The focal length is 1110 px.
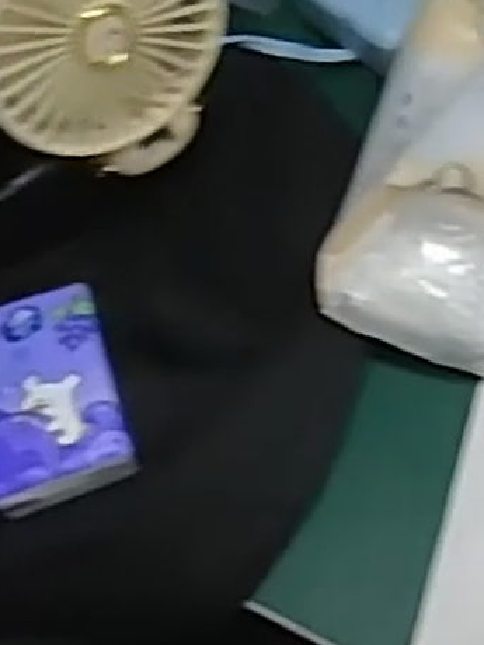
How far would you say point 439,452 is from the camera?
1.420ft

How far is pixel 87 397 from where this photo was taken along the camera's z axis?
1.423 ft

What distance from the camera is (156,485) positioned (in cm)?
93.8

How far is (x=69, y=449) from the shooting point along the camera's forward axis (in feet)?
1.41

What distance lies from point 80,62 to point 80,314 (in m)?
0.11

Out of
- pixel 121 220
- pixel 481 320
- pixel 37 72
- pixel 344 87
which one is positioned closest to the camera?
pixel 37 72

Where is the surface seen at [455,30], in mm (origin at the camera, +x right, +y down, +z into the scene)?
(88, -121, 445)

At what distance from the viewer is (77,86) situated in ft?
1.26

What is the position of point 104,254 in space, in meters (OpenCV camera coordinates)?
(-0.110, -0.056, 0.917)

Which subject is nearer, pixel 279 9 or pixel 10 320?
pixel 10 320

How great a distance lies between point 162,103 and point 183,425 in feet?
1.84

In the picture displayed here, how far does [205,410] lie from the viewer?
0.95 m

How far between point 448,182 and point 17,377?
181mm

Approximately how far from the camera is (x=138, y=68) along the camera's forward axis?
39.0 centimetres

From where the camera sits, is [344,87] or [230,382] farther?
[230,382]

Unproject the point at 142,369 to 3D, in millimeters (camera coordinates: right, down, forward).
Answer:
(-78, 36, 910)

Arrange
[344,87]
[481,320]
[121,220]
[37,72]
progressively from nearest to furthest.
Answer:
[37,72] < [481,320] < [344,87] < [121,220]

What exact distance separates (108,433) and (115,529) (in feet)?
1.70

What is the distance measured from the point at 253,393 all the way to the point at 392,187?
57.9 cm

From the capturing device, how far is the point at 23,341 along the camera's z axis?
445 mm

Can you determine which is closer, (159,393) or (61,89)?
(61,89)

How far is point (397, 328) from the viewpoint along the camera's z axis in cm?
41.8

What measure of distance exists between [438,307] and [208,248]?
0.52 meters
